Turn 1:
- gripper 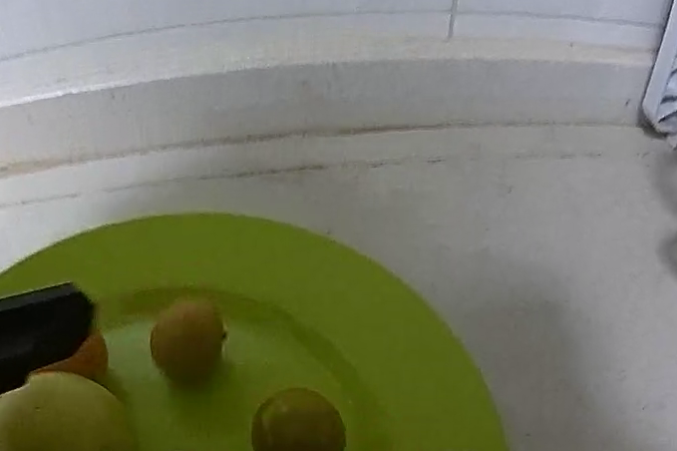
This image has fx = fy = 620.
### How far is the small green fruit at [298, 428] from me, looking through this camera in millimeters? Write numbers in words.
one hundred seventy-eight millimetres

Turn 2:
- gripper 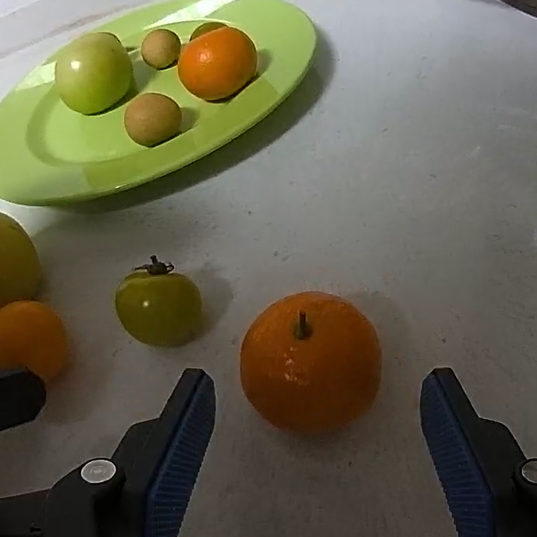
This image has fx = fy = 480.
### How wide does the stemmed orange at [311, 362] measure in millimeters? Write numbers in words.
thirty-nine millimetres

